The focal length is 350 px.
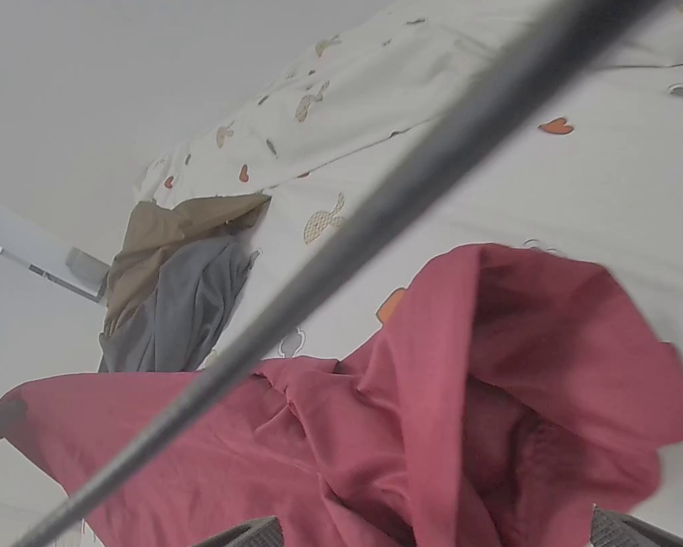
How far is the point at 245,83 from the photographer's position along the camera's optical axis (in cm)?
107.1

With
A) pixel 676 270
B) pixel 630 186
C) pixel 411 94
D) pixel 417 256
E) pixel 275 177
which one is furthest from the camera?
pixel 275 177

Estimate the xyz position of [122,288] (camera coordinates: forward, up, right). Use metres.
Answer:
(0.595, -0.012, -0.387)

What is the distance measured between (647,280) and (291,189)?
573 mm

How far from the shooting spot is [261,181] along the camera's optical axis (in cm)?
77.0

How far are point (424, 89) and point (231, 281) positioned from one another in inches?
15.78

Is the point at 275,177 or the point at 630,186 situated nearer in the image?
the point at 630,186

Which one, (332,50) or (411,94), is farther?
(332,50)

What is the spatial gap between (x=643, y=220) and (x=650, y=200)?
2.1cm

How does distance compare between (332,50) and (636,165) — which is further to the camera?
(332,50)

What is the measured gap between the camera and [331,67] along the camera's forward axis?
0.670 m

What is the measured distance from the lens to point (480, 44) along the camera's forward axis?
1.262 ft

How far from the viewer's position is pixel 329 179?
0.562 meters

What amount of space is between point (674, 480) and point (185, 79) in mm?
1402

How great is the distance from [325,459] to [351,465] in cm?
1.5

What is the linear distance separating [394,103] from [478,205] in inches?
10.26

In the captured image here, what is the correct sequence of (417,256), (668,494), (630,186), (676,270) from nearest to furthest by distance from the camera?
(668,494) → (676,270) → (630,186) → (417,256)

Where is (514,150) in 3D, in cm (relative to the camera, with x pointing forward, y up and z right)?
(32.4, 13.2, 16.7)

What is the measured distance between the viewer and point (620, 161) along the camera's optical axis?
23.6cm

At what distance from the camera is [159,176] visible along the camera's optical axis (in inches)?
45.37

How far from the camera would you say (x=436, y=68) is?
1.430 ft

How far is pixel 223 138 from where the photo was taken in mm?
948

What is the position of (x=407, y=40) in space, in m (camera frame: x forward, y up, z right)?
(0.448, 0.326, 0.072)
